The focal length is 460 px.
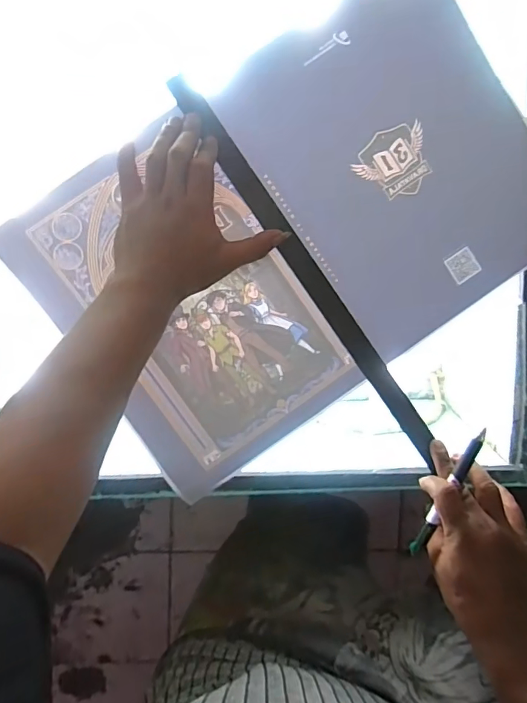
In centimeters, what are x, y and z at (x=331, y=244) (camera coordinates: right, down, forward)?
(7.2, -11.3, 46.4)

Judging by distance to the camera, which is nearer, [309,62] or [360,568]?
[309,62]

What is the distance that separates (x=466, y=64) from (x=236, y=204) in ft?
0.831

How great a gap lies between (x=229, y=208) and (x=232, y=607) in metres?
0.424

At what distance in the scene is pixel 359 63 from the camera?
1.269 ft

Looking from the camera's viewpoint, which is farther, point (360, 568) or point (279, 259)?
point (360, 568)

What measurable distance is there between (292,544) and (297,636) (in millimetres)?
172

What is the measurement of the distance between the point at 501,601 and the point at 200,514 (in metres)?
0.952

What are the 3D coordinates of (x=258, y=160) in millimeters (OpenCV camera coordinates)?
(-4, -187, 425)

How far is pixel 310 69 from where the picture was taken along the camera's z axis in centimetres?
38.6

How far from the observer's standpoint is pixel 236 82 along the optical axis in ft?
1.277

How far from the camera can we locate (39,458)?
321mm

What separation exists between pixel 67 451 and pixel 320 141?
1.106 feet

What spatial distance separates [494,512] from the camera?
17.16 inches

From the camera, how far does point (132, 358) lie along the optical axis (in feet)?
1.260

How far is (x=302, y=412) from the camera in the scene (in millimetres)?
473

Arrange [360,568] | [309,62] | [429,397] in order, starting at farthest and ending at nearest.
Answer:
1. [429,397]
2. [360,568]
3. [309,62]

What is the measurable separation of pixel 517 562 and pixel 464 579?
0.167 feet

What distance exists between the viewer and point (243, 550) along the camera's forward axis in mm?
663

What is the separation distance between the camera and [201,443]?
477 millimetres

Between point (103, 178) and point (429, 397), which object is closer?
point (103, 178)

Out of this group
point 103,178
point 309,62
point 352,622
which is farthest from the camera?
point 352,622

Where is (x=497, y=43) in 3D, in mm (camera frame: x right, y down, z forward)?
(241, -316, 407)
